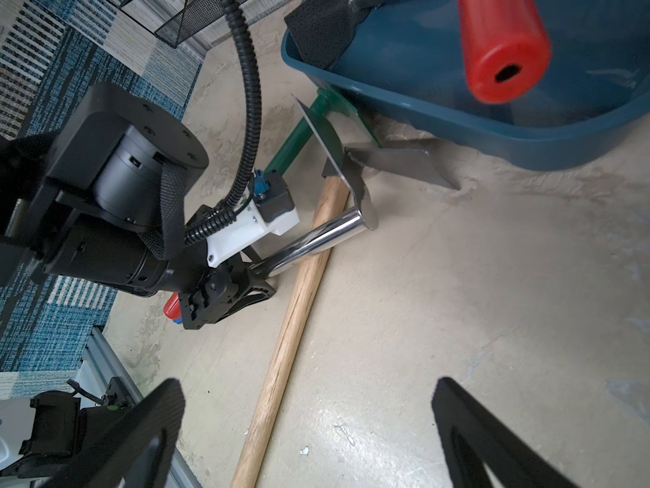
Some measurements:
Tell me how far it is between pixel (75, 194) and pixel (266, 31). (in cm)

54.5 centimeters

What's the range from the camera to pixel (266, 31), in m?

0.542 meters

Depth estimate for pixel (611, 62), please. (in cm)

21.4 centimeters

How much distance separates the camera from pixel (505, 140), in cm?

17.3 centimeters

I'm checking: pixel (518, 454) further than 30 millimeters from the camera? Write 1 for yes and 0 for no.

1

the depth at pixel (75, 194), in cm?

14.5 centimeters

